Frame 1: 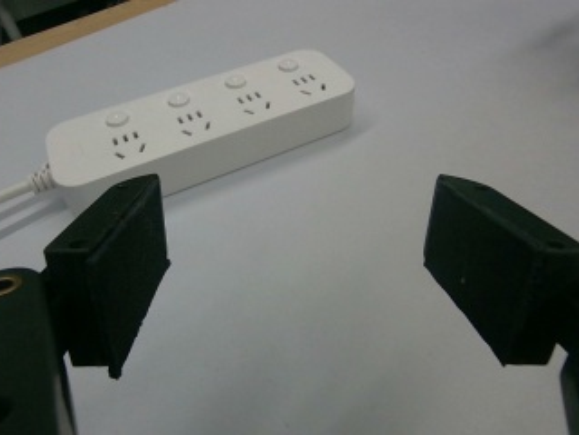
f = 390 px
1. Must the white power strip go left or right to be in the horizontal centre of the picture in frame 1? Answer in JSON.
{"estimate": "right"}
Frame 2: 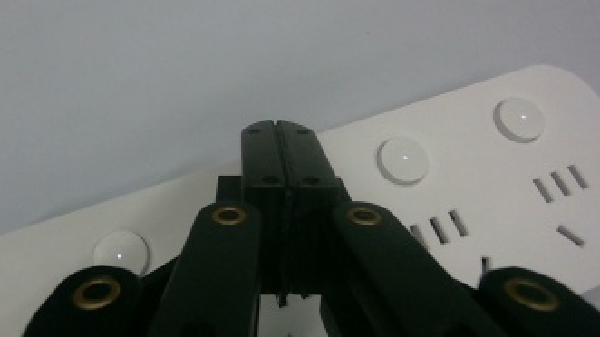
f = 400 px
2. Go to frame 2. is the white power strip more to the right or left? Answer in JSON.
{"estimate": "right"}
